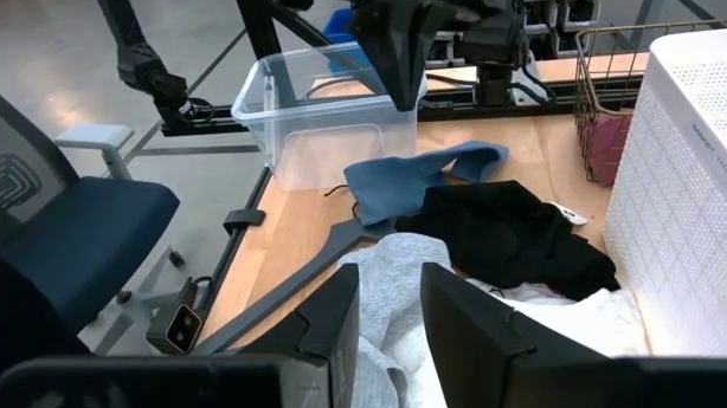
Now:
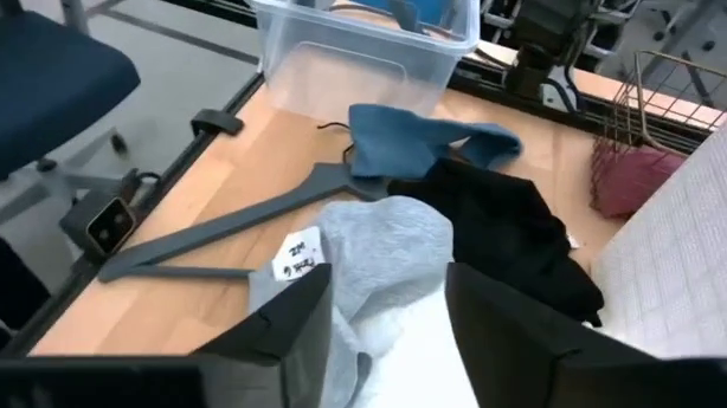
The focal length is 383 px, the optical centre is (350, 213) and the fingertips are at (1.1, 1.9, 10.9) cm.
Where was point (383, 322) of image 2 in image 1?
[411, 341]
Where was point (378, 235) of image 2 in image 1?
[383, 271]
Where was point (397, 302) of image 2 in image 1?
[417, 321]
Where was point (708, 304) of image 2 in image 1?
[681, 241]
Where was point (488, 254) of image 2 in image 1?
[492, 256]
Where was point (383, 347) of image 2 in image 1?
[416, 361]
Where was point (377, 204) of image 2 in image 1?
[377, 245]
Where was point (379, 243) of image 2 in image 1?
[385, 277]
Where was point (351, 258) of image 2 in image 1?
[366, 296]
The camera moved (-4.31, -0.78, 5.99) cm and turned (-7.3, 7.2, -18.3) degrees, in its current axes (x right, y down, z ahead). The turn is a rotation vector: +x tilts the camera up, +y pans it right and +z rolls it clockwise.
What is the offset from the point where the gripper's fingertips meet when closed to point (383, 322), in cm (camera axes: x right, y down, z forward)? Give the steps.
Same point in image 1: (411, 341)
Lens distortion: small
Corrected for the turn = (411, 341) rotated by (7.3, -7.2, 18.3) degrees = (328, 293)
Disparity in x = 328 - 383 = -55 px
Pixels from centre = 328 - 350 = -22 px
Depth = (focal length * move right - pixels from centre * move ahead) / disparity = (383 * (-4.31) - (-22) * 5.99) / (-55) = (-1650.73 - (-131.78)) / (-55) = -1518.95 / (-55) = 27.6 cm
Right of the camera = (x - centre x) * depth / focal length = (383 - 350) * 27.6 / 383 = 2.4 cm
Down from the camera = (y - centre y) * depth / focal length = (322 - 213) * 27.6 / 383 = 7.9 cm
Offset = (right, down, depth) - fingertips = (2.4, 7.9, 27.6) - (1.1, 1.9, 10.9) = (1.3, 6.0, 16.7) cm
Between the fingers? no
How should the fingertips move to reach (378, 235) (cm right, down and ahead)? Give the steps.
Same point in image 1: (383, 271)
Lens distortion: small
Corrected for the turn = (383, 271) rotated by (7.3, -7.2, 18.3) degrees = (323, 222)
Disparity in x = 323 - 378 = -55 px
Pixels from centre = 323 - 350 = -27 px
Depth = (focal length * move right - pixels from centre * move ahead) / disparity = (383 * (-4.31) - (-27) * 5.99) / (-55) = (-1650.73 - (-161.73)) / (-55) = -1489 / (-55) = 27.1 cm
Right of the camera = (x - centre x) * depth / focal length = (378 - 350) * 27.1 / 383 = 2.0 cm
Down from the camera = (y - centre y) * depth / focal length = (235 - 213) * 27.1 / 383 = 1.6 cm
Offset = (right, down, depth) - fingertips = (2.0, 1.6, 27.1) - (1.1, 1.9, 10.9) = (0.9, -0.3, 16.2) cm
Between the fingers? no
